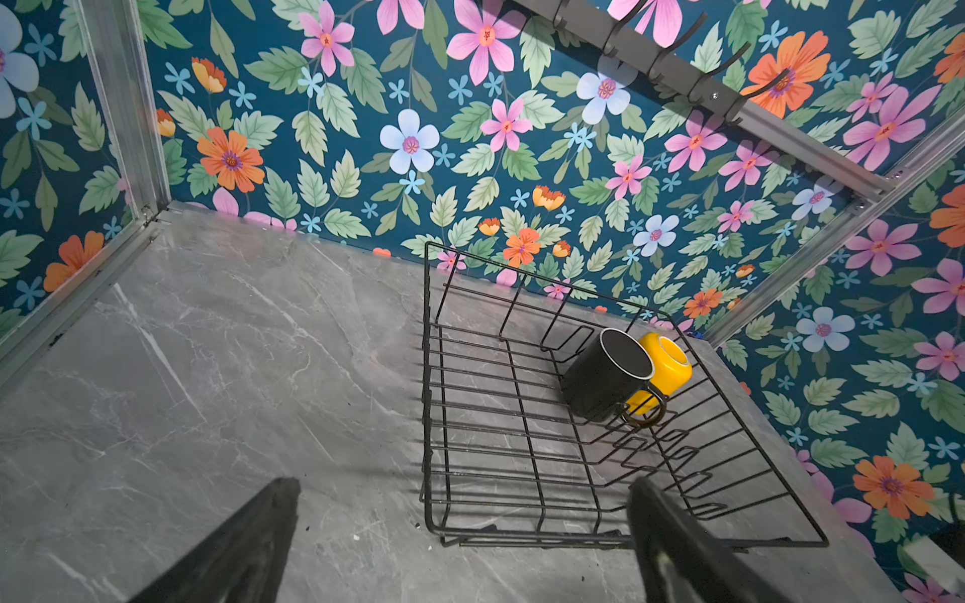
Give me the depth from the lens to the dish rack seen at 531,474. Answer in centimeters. Roughly 41.0 centimeters from the viewpoint.
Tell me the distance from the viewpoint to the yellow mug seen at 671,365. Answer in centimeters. 46.2 centimeters from the camera.
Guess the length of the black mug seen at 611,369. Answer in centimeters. About 12.5 centimeters.
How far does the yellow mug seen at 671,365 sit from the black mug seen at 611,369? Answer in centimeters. Close to 11.1 centimeters.
